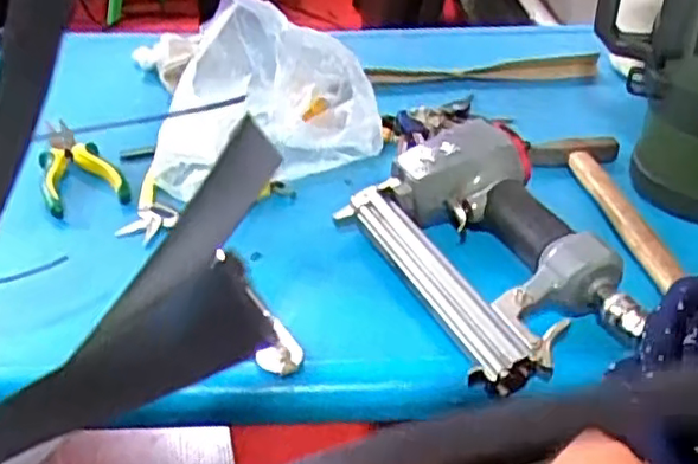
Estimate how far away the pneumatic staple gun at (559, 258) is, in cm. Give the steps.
Opposite edges: (453, 123), (633, 341)
Actual size parallel to the image plane ≈ 21.3 cm
Size in pixels = √((633 − 453)² + (341 − 123)²) = 283 px
Focal length ≈ 750 px
Depth = focal length × actual size / size in pixels = 750 × 21.3 / 283 = 56.4 cm
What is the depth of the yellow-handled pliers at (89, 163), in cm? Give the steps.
Opposite edges: (61, 120), (61, 218)
Actual size parallel to the image plane ≈ 8.7 cm
Size in pixels = 218 − 120 = 98 px
Depth = focal length × actual size / size in pixels = 750 × 8.7 / 98 = 66.6 cm
